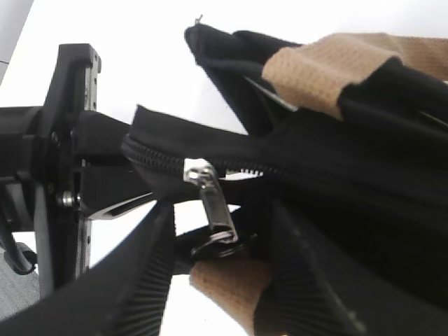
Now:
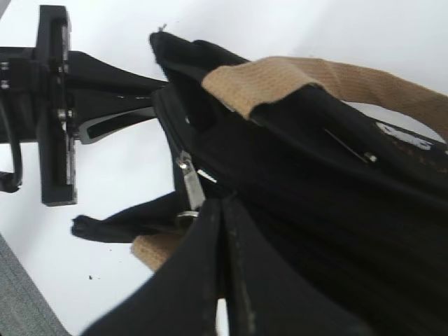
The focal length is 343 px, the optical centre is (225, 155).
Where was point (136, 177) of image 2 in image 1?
hidden
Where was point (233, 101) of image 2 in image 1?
[311, 85]
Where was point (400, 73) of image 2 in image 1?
out of view
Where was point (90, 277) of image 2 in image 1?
hidden
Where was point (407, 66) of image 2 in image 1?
out of view
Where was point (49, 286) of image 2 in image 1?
hidden
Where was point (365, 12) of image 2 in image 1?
out of view
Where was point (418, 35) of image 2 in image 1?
out of view
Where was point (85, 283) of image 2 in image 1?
hidden
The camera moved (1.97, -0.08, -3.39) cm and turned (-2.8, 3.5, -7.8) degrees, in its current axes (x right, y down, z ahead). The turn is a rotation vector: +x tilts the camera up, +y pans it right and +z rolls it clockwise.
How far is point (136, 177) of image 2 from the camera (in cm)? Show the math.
Same point in image 1: hidden, so can't triangulate
Depth by eye ≈ 38.6 cm
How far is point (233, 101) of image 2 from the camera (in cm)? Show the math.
Same point in image 1: (311, 85)
Lens distortion: small
With the camera's turn undone = (311, 85) rotated by (2.8, -3.5, 7.8) degrees = (300, 79)
Parallax in x = 300 - 233 = 67 px
Pixels from centre = 300 - 225 = 75 px
Depth = (focal length · move right - pixels from centre · move ahead) / parallax = (343 · 1.97 - 75 · (-3.39)) / 67 = (675.71 - (-254.25)) / 67 = 929.96 / 67 = 13.9 cm
